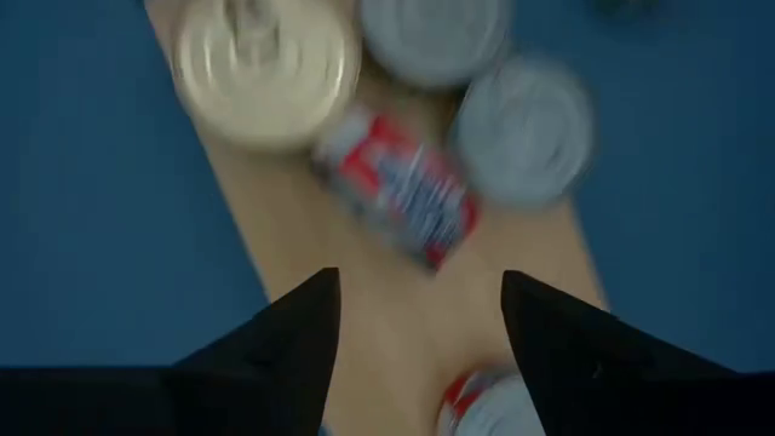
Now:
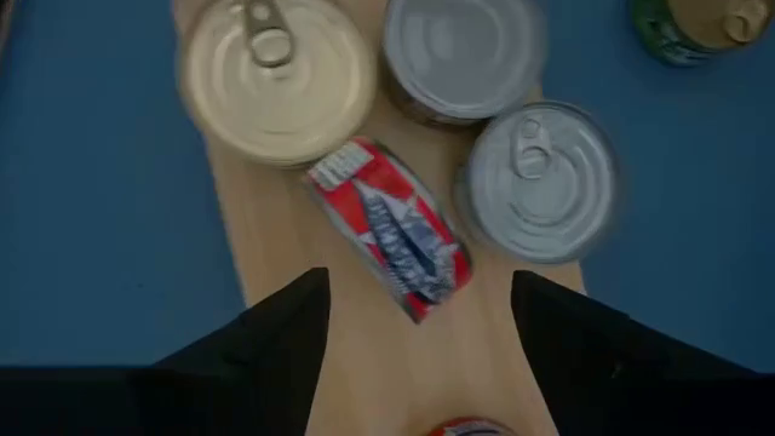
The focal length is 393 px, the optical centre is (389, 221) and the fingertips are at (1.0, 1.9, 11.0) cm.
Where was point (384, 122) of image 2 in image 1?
[370, 96]
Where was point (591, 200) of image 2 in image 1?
[572, 141]
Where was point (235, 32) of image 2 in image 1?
[219, 28]
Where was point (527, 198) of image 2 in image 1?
[515, 147]
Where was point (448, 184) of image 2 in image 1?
[439, 146]
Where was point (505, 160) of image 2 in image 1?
[490, 116]
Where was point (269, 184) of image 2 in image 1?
[270, 173]
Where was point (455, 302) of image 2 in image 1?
[465, 250]
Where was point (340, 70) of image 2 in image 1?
[328, 47]
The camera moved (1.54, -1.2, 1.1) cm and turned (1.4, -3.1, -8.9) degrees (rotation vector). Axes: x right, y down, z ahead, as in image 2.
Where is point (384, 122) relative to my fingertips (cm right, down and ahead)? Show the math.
In image 1: (370, 96)
Lens distortion: small
With the camera's turn undone = (370, 96) rotated by (-1.4, 3.1, 8.9) degrees = (410, 107)
Shift in x = 410 - 384 = 26 px
Pixels from centre = 410 - 389 = 21 px
Depth = (focal length * move right - pixels from centre * move ahead) / shift = (393 * 1.54 - 21 * 1.1) / 26 = (605.22 - 23.1) / 26 = 582.12 / 26 = 22.4 cm
Right of the camera = (x - centre x) * depth / focal length = (384 - 389) * 22.4 / 393 = -0.3 cm
Down from the camera = (y - centre y) * depth / focal length = (122 - 221) * 22.4 / 393 = -5.6 cm
Offset = (right, down, depth) - fingertips = (-0.3, -5.6, 22.4) - (1.0, 1.9, 11.0) = (-1.3, -7.5, 11.4) cm
Would the fingertips close on that exact spot? no
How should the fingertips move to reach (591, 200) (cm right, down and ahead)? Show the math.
In image 1: (572, 141)
Lens distortion: small
With the camera's turn undone = (572, 141) rotated by (-1.4, 3.1, 8.9) degrees = (608, 180)
Shift in y = 180 - 200 = -20 px
Pixels from centre = 180 - 221 = -41 px
Depth = (focal length * move down - pixels from centre * move ahead) / shift = (393 * (-1.2) - (-41) * 1.1) / (-20) = (-471.6 - (-45.1)) / (-20) = -426.5 / (-20) = 21.3 cm
Right of the camera = (x - centre x) * depth / focal length = (591 - 389) * 21.3 / 393 = 10.9 cm
Down from the camera = (y - centre y) * depth / focal length = (200 - 221) * 21.3 / 393 = -1.1 cm
Offset = (right, down, depth) - fingertips = (10.9, -1.1, 21.3) - (1.0, 1.9, 11.0) = (9.9, -3.0, 10.3) cm
Would the fingertips close on that exact spot? no
